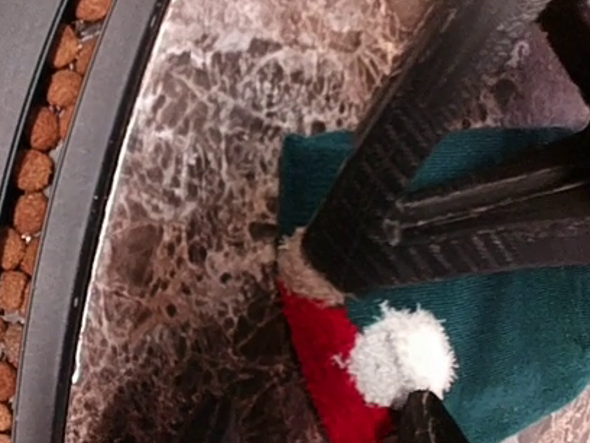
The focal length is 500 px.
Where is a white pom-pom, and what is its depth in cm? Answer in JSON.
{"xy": [404, 355], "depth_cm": 9.6}
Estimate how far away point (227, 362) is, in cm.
9.8
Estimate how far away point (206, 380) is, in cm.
9.7
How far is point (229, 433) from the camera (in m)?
0.075
